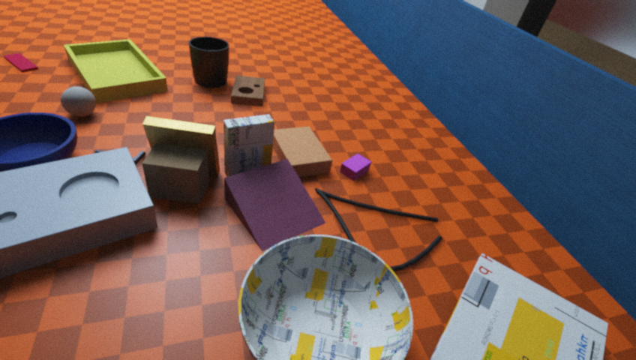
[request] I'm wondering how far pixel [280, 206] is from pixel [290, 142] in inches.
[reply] 5.0
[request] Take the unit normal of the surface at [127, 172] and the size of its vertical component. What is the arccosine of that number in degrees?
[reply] 0
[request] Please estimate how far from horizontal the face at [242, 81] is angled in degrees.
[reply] 0
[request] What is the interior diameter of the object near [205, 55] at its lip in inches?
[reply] 2.5
